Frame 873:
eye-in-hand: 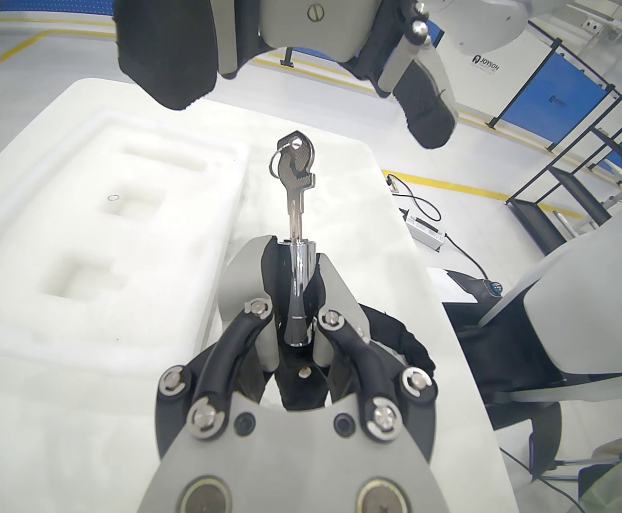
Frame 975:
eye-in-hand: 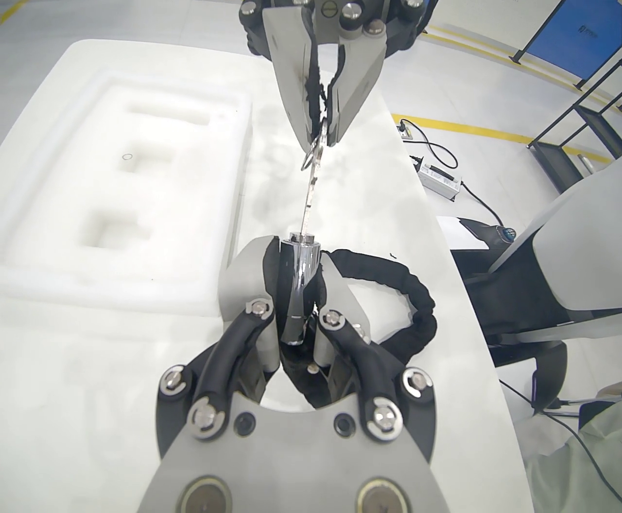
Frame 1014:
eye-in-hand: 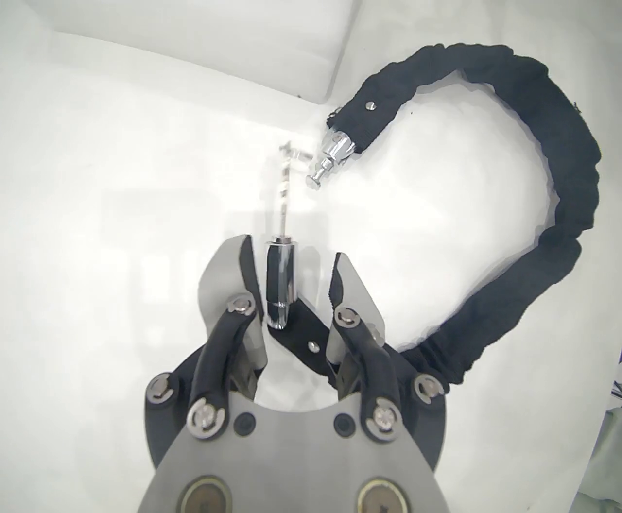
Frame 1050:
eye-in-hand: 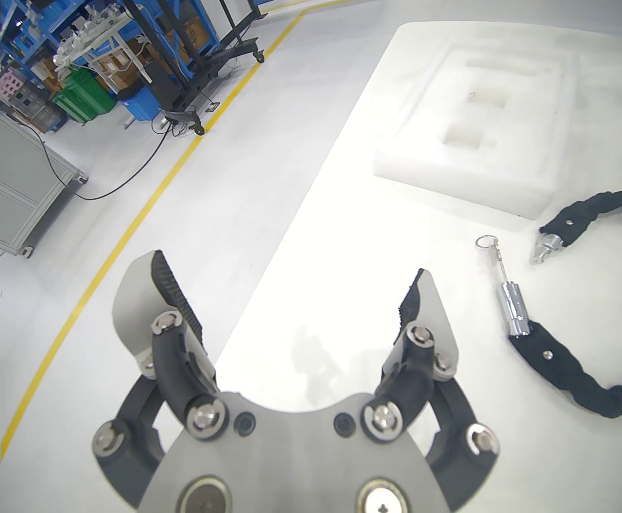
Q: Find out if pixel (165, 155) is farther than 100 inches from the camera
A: Nope.
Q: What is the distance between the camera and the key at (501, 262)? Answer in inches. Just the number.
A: 9.1
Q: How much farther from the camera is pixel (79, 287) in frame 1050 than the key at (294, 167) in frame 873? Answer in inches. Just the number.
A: 51.5
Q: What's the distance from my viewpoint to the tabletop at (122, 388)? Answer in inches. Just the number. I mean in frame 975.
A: 7.2
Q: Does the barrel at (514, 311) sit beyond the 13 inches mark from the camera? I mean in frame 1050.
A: Nope.
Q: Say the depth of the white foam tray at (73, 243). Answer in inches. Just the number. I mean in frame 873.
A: 7.6
